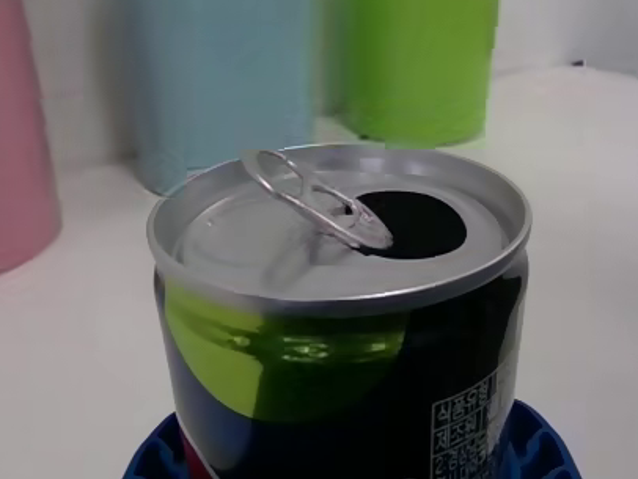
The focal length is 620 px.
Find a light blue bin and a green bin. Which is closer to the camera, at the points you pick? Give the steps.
Light blue bin: pixel (217, 22), depth ≈ 43.5 cm
Green bin: pixel (423, 5), depth ≈ 56.9 cm
Compare the depths: 43.5 < 56.9
Closer to the camera: light blue bin
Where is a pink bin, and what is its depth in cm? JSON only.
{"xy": [21, 208], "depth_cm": 39.8}
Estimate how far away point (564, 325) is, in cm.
34.6
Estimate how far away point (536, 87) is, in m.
0.862
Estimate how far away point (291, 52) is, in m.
0.475
